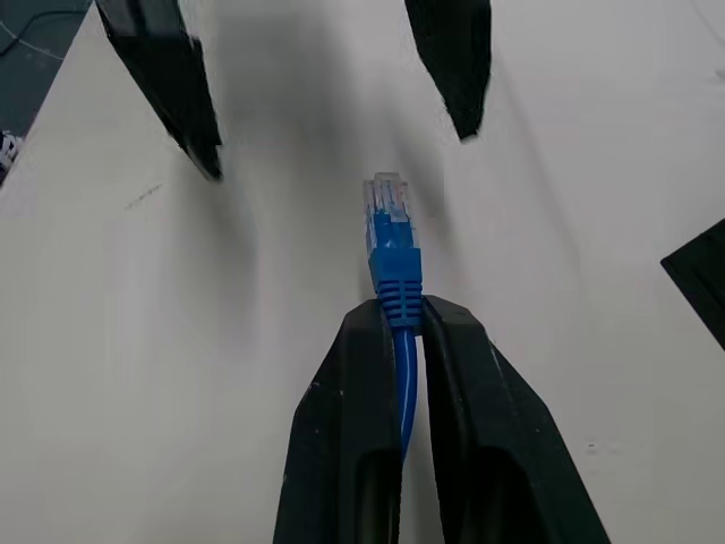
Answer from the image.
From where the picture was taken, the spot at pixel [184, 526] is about 11.3 cm away.
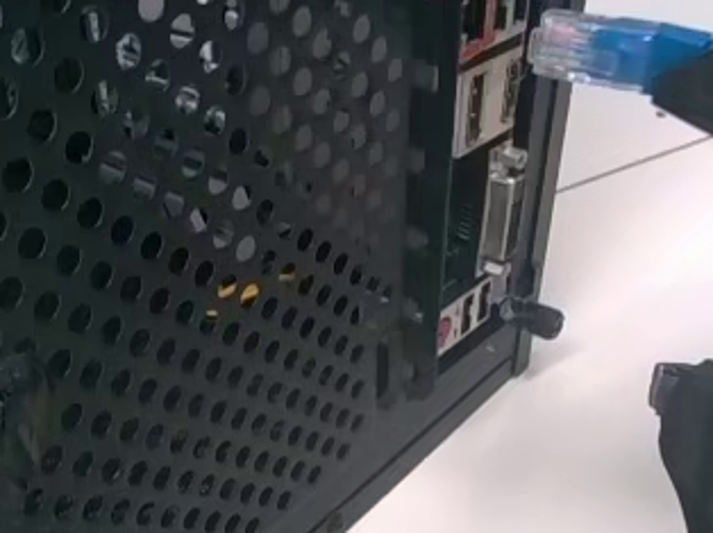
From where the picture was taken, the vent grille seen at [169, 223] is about 14.0 cm away.
